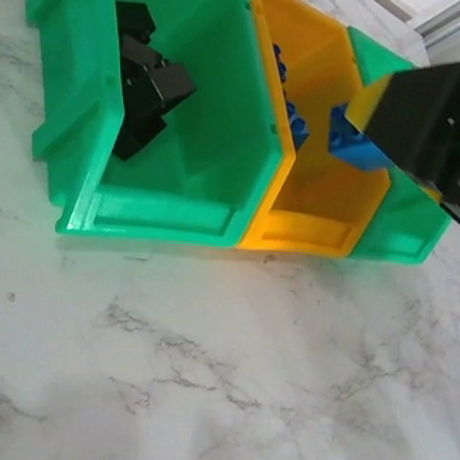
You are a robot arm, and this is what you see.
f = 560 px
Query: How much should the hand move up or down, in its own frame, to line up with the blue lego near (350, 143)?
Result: Down by 2.3 inches
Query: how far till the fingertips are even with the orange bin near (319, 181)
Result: ~13.0 inches
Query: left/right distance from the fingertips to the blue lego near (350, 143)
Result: Right by 3.7 inches
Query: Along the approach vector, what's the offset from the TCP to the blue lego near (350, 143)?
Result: ~10.2 inches
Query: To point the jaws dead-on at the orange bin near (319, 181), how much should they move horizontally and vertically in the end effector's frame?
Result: Right by 3.8 inches, down by 4.6 inches
